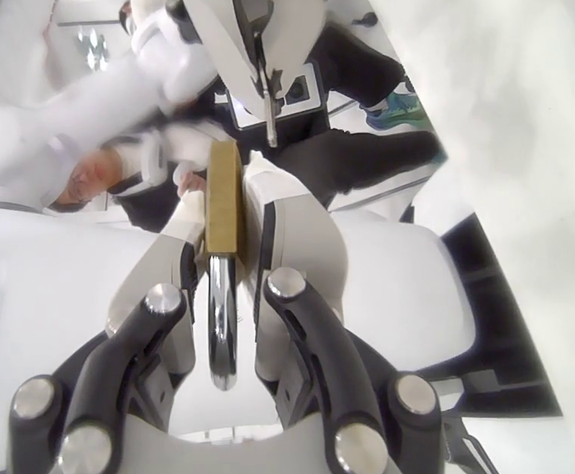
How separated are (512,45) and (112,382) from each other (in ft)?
0.930

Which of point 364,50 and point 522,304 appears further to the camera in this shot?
point 364,50

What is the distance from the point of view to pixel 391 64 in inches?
42.66

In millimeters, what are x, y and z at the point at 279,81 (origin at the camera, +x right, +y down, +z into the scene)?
(-3, -57, 131)

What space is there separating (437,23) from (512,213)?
16.7 cm

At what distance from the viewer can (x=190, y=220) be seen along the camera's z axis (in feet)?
0.343

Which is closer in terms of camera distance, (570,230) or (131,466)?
(131,466)

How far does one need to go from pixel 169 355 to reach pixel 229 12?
120mm

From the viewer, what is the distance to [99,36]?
442.5 centimetres

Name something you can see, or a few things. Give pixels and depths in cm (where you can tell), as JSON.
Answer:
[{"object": "padlock", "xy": [222, 200], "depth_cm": 10.3}, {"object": "key", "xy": [270, 117]}]

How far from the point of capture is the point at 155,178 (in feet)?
3.005

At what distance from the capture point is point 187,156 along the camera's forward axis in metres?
0.971

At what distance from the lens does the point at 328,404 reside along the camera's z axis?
0.231ft

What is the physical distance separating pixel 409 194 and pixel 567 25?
0.911m

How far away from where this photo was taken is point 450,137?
305 mm

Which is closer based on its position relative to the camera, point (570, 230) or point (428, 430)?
point (428, 430)

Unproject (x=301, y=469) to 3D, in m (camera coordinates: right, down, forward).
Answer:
(0.002, 0.037, 0.061)

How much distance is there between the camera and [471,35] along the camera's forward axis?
266 millimetres
